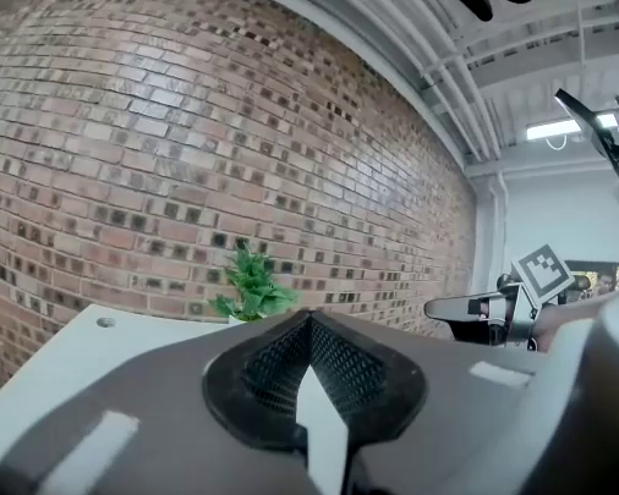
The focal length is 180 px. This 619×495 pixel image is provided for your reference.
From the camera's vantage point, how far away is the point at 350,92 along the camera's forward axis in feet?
2.639

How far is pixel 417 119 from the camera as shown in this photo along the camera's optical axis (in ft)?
4.000

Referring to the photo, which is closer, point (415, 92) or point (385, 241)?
point (385, 241)

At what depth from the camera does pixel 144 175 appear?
0.422 metres

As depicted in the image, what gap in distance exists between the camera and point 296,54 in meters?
0.614

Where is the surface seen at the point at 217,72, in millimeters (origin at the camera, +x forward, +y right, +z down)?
(466, -346, -641)

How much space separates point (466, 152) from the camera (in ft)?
6.601

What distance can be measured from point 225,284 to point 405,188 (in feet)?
3.860

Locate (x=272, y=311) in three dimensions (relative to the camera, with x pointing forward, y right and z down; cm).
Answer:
(54.3, -11.1, 19.3)

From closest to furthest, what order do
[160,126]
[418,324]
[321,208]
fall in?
[160,126], [321,208], [418,324]

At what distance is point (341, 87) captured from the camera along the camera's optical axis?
2.532 feet

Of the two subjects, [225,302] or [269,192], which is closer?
[225,302]

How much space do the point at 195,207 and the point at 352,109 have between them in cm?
91.3

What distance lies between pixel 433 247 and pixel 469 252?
1454 mm

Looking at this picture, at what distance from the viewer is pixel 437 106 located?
1331mm

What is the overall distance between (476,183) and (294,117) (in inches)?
122.31

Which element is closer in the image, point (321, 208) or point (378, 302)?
point (321, 208)

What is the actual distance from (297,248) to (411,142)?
47.48 inches

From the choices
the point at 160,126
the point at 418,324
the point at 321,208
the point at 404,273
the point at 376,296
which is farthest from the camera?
the point at 418,324

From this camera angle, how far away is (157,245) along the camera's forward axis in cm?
47.0

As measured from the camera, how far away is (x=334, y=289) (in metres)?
0.850

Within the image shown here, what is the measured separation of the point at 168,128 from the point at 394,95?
57.10 inches

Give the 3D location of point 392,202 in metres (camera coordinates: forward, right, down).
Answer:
(1.034, 0.497, -0.264)
